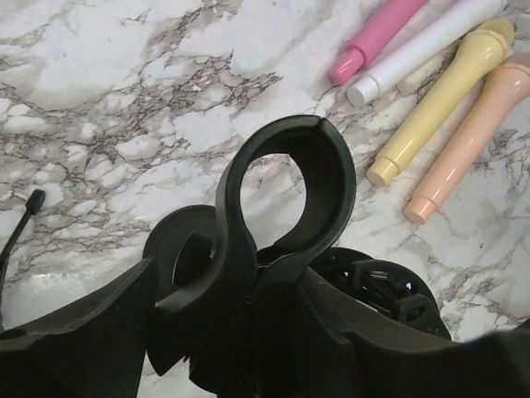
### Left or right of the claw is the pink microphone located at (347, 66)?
right

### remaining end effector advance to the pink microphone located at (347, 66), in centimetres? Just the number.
27.9

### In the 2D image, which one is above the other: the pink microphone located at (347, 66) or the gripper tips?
the pink microphone located at (347, 66)

